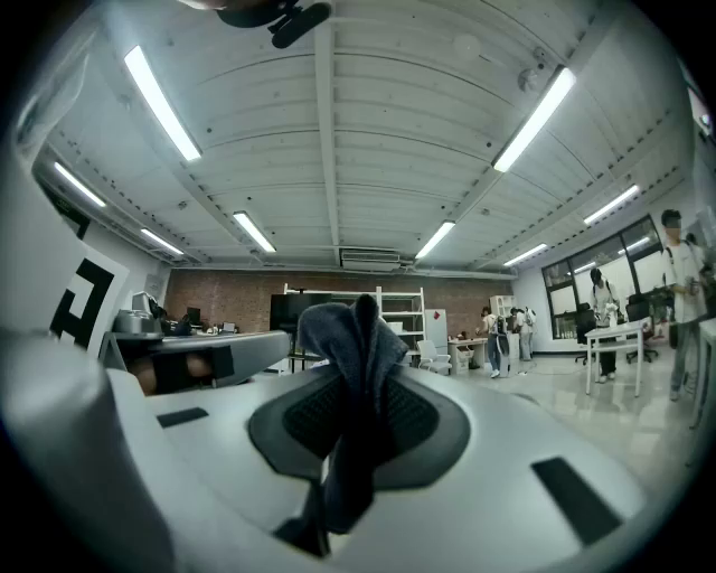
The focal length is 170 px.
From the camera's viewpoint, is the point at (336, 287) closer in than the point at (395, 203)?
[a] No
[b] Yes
[a] No
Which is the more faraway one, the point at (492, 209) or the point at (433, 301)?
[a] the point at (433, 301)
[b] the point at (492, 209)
[a] the point at (433, 301)
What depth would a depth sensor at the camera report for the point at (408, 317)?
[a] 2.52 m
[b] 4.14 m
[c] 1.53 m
[b] 4.14 m
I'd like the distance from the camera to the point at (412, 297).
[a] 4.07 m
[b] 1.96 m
[a] 4.07 m
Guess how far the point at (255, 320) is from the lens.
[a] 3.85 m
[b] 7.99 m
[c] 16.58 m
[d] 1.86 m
[a] 3.85 m
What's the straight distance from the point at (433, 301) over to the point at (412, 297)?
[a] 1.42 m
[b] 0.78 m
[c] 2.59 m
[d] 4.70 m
[b] 0.78 m
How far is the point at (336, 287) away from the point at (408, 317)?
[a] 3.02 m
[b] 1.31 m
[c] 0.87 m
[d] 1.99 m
[d] 1.99 m
